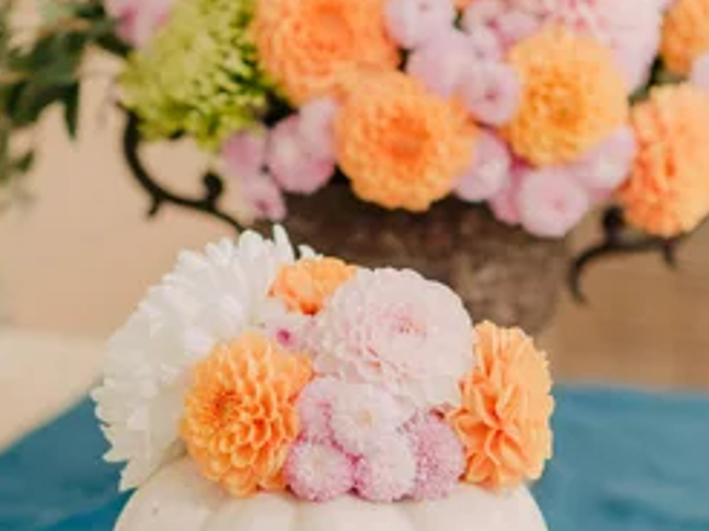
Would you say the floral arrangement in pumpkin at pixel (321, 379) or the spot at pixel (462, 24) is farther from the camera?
The spot at pixel (462, 24) is farther.

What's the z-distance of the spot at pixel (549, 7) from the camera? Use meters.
Depth: 1.880 meters.

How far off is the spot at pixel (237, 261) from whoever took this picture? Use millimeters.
Somewhere near 1629 millimeters.

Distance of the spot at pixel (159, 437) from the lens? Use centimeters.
Roughly 162.7 centimeters.

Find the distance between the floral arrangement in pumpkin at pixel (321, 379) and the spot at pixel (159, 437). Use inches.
My estimate is 3.2 inches.

